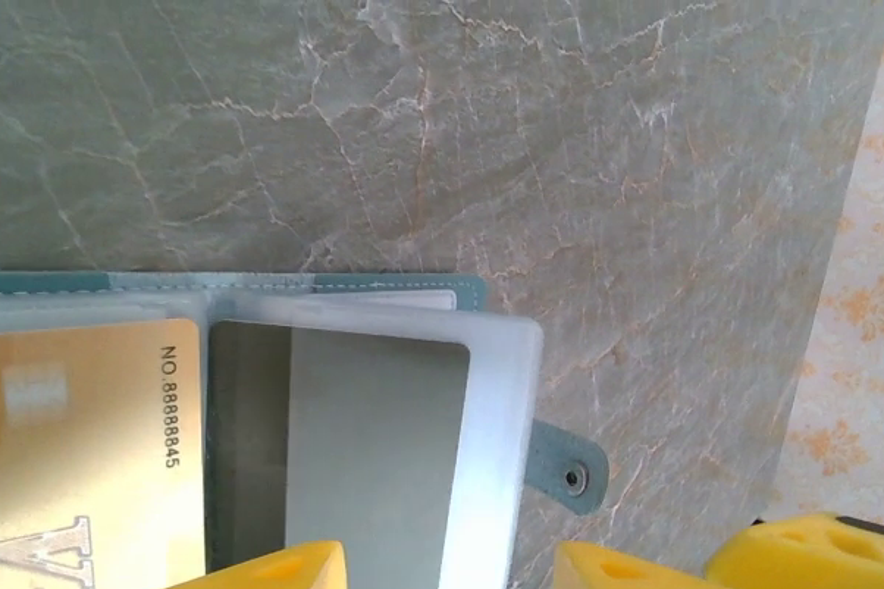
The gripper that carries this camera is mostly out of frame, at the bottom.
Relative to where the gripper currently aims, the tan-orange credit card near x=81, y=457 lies 6.5 cm to the left and 1.2 cm up.
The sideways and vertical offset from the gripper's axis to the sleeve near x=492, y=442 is 0.9 cm to the right and 0.0 cm up.
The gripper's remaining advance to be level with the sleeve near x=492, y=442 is 3.5 cm.
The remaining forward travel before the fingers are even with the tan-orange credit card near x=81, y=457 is 1.3 cm.
